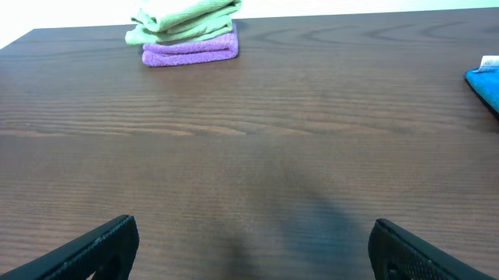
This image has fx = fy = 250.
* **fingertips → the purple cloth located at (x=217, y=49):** 361 millimeters
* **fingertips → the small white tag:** 395 millimeters
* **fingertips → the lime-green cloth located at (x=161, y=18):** 359 millimeters
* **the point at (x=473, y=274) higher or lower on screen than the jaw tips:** lower
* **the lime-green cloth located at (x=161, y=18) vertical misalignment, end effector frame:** 71 millimeters up
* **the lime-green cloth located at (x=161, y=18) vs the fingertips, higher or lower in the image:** higher
